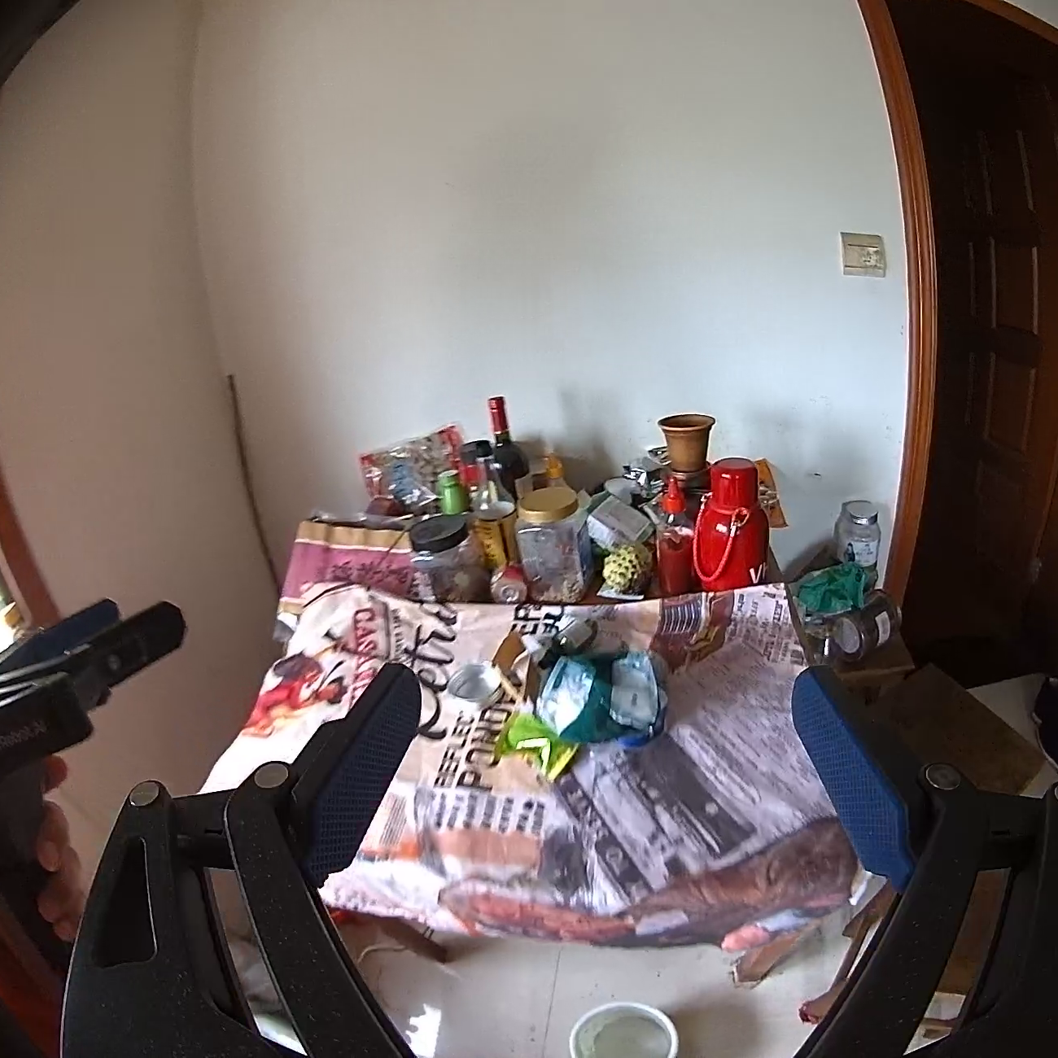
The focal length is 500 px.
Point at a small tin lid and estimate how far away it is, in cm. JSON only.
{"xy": [542, 504], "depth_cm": 70.4}
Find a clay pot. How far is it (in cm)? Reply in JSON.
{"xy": [687, 431], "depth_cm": 69.1}
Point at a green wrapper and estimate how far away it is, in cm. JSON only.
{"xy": [524, 736], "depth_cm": 50.3}
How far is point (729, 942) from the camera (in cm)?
40.2
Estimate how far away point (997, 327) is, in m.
1.174
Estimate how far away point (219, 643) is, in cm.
88.9
